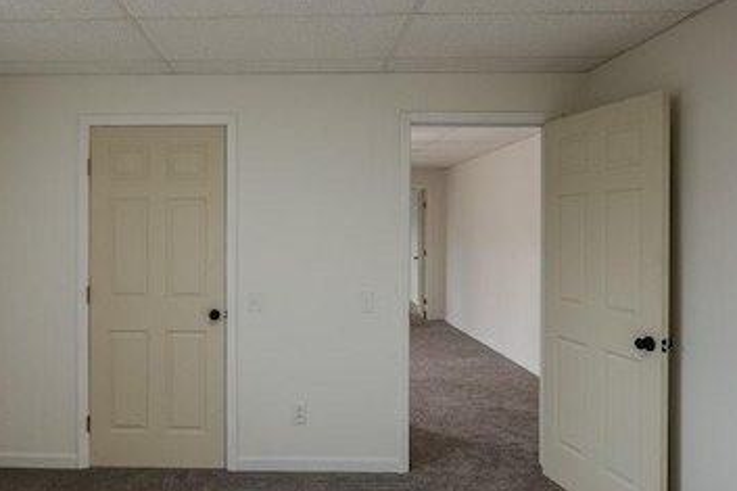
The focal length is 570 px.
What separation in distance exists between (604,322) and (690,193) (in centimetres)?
72

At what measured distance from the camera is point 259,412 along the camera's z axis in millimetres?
3349

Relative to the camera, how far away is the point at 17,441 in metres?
3.10

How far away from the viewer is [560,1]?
8.01 ft

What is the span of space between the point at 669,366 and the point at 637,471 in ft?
1.66

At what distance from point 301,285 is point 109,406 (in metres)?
1.38

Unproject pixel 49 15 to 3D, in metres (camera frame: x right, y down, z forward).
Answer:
(-1.37, -0.99, 2.21)

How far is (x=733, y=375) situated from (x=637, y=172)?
36.8 inches

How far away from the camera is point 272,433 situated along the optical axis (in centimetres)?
336

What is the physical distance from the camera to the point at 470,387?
18.2ft

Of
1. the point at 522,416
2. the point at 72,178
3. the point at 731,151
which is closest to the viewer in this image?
the point at 731,151

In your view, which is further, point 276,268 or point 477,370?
point 477,370

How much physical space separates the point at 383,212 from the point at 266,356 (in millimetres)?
1106

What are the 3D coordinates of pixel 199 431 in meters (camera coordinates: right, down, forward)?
(-1.03, 1.12, 3.31)

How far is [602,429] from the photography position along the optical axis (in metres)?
3.14

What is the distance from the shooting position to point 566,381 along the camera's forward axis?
3406mm

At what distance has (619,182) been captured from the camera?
3.03 metres

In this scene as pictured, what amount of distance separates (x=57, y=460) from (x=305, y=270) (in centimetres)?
188

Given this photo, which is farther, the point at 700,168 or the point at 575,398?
the point at 575,398

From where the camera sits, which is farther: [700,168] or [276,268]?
[276,268]

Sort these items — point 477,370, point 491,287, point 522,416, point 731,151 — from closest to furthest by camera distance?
point 731,151 → point 522,416 → point 477,370 → point 491,287

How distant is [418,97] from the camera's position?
3.47 m

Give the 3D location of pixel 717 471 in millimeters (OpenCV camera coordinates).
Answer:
(1379, 918, 2659)
